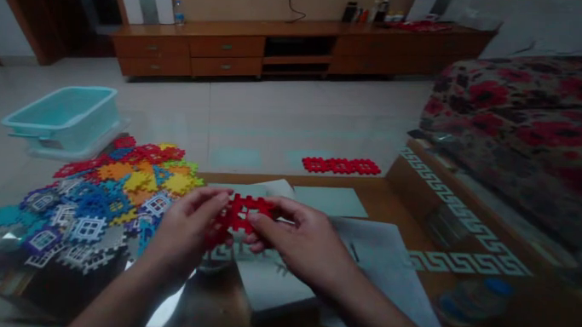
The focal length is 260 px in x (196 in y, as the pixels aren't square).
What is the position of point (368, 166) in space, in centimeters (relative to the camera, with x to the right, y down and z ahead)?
(16.9, 0.0, 70.0)

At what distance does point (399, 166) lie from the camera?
1.079 meters

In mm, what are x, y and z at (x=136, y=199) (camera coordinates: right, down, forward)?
(-290, 96, 488)

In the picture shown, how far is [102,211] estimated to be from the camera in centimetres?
45.4

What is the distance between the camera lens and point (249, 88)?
1.848 m

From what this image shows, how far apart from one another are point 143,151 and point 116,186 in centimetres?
13.9

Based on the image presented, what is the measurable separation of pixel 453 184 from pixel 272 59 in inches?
56.71

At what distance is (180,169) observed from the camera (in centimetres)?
56.8

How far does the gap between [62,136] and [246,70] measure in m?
1.486

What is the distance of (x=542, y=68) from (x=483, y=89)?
259 mm

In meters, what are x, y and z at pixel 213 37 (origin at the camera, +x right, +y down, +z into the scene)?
(-0.463, -1.052, 1.462)

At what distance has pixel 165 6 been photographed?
1444 millimetres

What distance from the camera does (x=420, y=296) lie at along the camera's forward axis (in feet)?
2.761

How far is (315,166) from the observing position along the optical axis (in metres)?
0.663

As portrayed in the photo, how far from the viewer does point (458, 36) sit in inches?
78.60

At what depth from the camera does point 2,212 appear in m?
0.430
